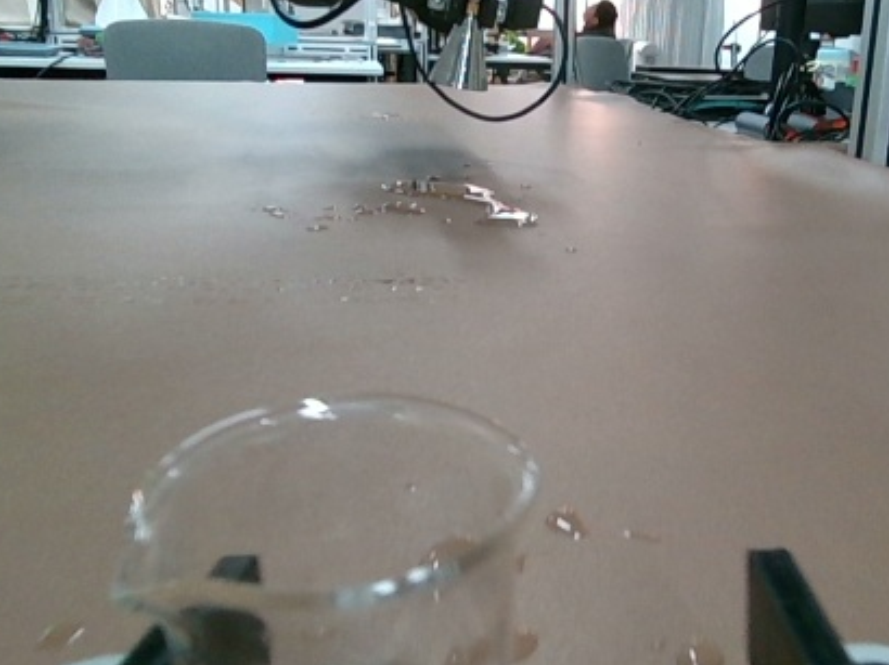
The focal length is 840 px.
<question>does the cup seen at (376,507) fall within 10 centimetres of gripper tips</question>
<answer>Yes.</answer>
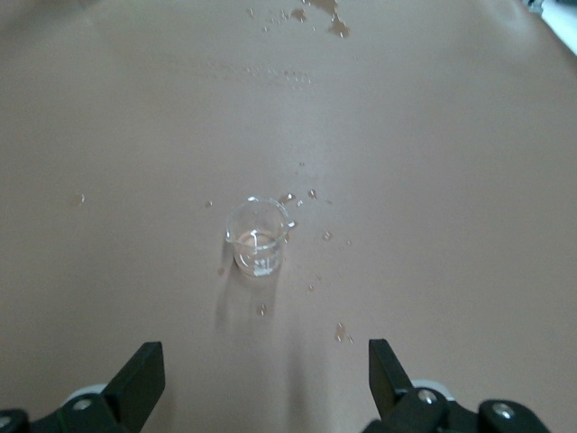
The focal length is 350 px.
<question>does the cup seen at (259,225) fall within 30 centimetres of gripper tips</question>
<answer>Yes.</answer>
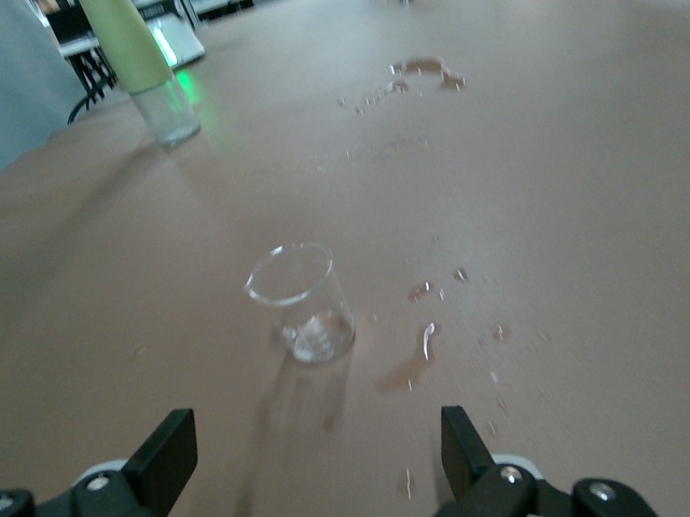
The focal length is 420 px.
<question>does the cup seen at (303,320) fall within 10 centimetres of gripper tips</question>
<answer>Yes.</answer>
